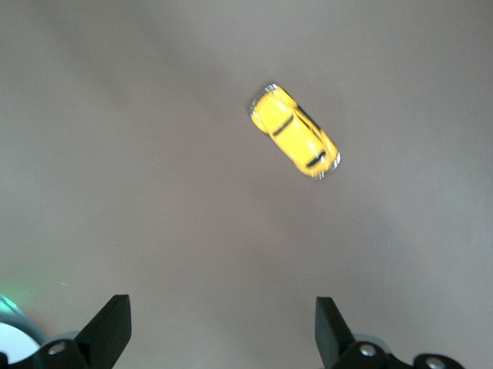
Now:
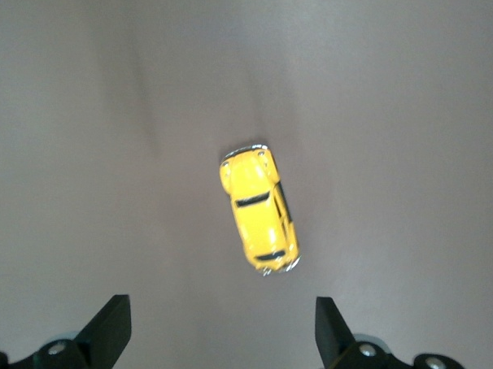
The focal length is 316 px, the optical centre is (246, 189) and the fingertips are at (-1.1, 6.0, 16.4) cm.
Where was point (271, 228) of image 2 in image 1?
[308, 140]
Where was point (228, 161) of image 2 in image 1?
[254, 109]
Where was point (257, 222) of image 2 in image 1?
[295, 140]
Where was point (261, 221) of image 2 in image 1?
[298, 139]
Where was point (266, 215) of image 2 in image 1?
[299, 133]
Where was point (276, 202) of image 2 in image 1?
[301, 119]
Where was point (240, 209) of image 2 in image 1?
[278, 137]
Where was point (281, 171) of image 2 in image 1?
[294, 96]
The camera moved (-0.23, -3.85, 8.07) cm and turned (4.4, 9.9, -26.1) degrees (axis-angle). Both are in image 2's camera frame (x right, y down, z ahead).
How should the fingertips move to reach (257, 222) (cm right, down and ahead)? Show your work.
In image 1: (295, 140)
Lens distortion: small
With the camera's turn undone = (295, 140) rotated by (-4.4, -9.9, 26.1) degrees = (252, 178)
Parallax in y = 178 - 222 = -44 px
Pixels from centre = 178 - 189 = -11 px
Depth = (focal length * move down - pixels from centre * move ahead) / parallax = (316 * (-3.85) - (-11) * 8.07) / (-44) = (-1216.6 - (-88.77)) / (-44) = -1127.83 / (-44) = 25.6 cm
Right of the camera = (x - centre x) * depth / focal length = (257 - 246) * 25.6 / 316 = 0.9 cm
Down from the camera = (y - centre y) * depth / focal length = (222 - 189) * 25.6 / 316 = 2.7 cm
From the fingertips = (right, down, depth) - fingertips = (0.9, 2.7, 25.6) - (-1.1, 6.0, 16.4) = (2.0, -3.3, 9.2) cm
Would the fingertips close on that exact spot? no
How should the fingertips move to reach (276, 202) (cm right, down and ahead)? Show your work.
In image 1: (301, 119)
Lens distortion: small
With the camera's turn undone = (301, 119) rotated by (-4.4, -9.9, 26.1) degrees = (266, 163)
Parallax in y = 163 - 202 = -39 px
Pixels from centre = 163 - 189 = -26 px
Depth = (focal length * move down - pixels from centre * move ahead) / parallax = (316 * (-3.85) - (-26) * 8.07) / (-39) = (-1216.6 - (-209.82)) / (-39) = -1006.78 / (-39) = 25.8 cm
Right of the camera = (x - centre x) * depth / focal length = (276 - 246) * 25.8 / 316 = 2.4 cm
Down from the camera = (y - centre y) * depth / focal length = (202 - 189) * 25.8 / 316 = 1.1 cm
From the fingertips = (right, down, depth) - fingertips = (2.4, 1.1, 25.8) - (-1.1, 6.0, 16.4) = (3.5, -4.9, 9.4) cm
Would the fingertips close on that exact spot? no
